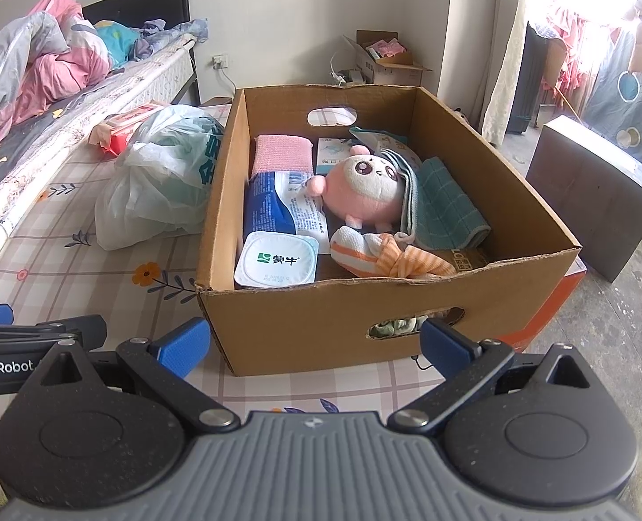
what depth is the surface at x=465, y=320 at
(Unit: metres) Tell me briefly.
Around 0.24 m.
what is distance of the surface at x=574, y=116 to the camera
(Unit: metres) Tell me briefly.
It's about 1.77 m away.
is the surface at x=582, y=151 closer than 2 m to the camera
Yep
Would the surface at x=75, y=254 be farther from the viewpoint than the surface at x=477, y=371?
Yep
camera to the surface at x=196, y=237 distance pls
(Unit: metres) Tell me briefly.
0.38 m.
